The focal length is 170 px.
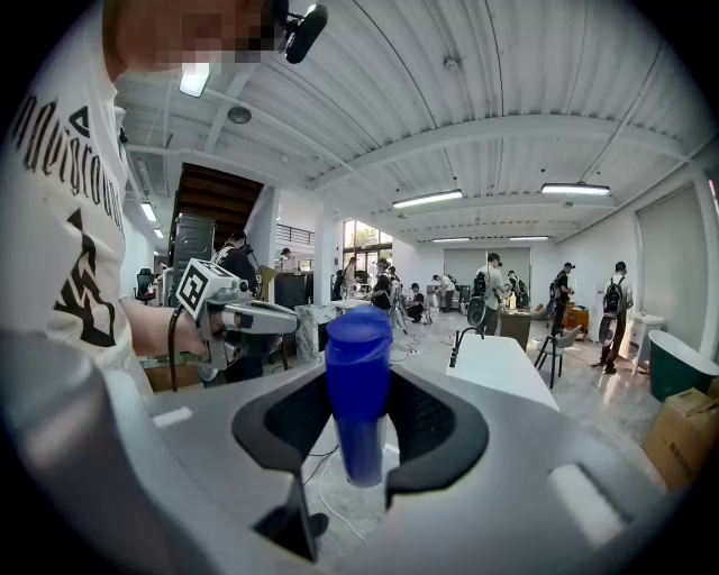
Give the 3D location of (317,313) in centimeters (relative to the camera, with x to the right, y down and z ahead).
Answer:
(-65.8, 44.0, 237.9)

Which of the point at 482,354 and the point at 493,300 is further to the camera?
the point at 493,300

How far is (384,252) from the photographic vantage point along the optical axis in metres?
5.408

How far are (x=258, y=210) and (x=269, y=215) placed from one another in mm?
578

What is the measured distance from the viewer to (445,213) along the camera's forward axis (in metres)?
3.919

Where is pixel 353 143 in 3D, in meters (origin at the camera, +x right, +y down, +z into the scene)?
(-0.121, -1.790, 1.788)

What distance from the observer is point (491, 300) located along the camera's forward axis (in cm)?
227.4

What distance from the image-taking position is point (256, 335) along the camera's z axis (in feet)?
0.802

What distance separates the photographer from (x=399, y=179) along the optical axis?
2.554 meters

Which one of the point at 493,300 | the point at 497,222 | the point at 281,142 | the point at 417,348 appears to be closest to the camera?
the point at 281,142

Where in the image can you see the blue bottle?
(357, 344)

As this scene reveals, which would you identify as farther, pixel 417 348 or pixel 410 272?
pixel 410 272

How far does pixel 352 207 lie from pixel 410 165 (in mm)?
1767

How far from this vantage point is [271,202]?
241.5 cm

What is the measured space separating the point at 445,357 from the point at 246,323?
2.967m

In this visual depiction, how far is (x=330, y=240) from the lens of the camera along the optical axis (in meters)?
3.136

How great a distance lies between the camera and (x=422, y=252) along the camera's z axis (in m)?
5.601

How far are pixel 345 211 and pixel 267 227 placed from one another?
1674mm
